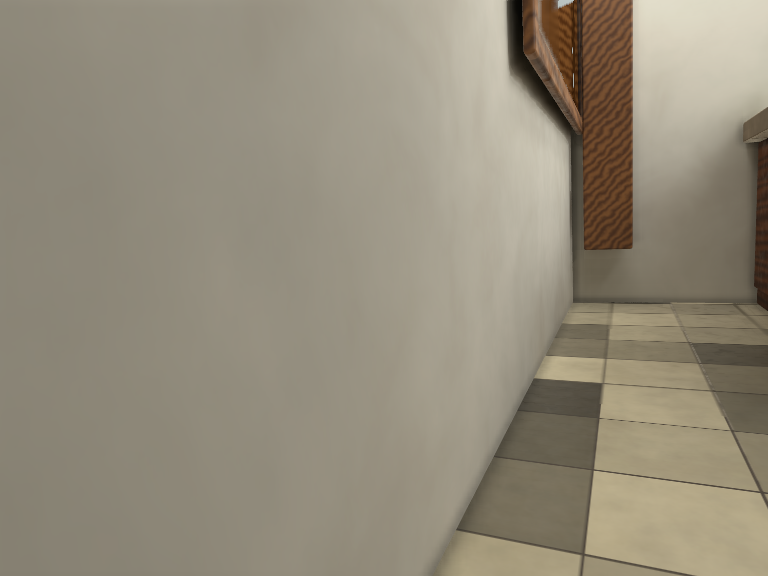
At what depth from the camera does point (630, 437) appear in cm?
117.7

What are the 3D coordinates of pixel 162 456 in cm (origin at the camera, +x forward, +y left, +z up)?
(31.7, 13.5, -10.3)

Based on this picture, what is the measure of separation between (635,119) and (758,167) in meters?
0.602

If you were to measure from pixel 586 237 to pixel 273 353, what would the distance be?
255.9 cm

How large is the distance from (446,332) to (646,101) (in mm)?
2415

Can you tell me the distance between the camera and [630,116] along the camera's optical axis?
2.527 meters

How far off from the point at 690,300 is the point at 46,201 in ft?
9.828

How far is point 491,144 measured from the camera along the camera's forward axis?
1.112 meters

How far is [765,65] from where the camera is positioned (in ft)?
7.934

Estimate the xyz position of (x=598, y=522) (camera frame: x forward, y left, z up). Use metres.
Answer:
(0.868, -0.358, -0.392)

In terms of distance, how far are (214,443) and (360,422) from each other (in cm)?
22.2

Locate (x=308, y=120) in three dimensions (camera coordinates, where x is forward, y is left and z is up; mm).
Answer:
(465, 68, 150)

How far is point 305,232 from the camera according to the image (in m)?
0.460

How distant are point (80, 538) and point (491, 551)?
27.23 inches

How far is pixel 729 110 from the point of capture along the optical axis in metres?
2.500

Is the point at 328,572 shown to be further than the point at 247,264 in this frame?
Yes

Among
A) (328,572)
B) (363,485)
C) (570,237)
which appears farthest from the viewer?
(570,237)

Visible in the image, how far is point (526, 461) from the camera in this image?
1.094 meters

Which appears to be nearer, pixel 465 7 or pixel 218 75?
pixel 218 75

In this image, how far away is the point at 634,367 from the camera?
167.9cm

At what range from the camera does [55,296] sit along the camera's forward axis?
25.7 cm

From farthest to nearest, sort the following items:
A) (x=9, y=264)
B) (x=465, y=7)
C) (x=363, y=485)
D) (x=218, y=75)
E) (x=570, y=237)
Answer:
(x=570, y=237), (x=465, y=7), (x=363, y=485), (x=218, y=75), (x=9, y=264)

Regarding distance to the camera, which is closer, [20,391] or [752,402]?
[20,391]
